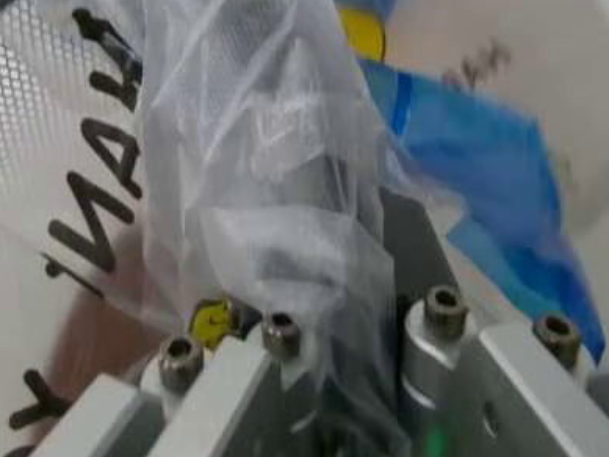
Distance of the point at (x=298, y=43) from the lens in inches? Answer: 4.3
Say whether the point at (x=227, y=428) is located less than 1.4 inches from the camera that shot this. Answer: No
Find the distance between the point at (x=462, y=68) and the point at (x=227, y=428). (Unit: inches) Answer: 11.2
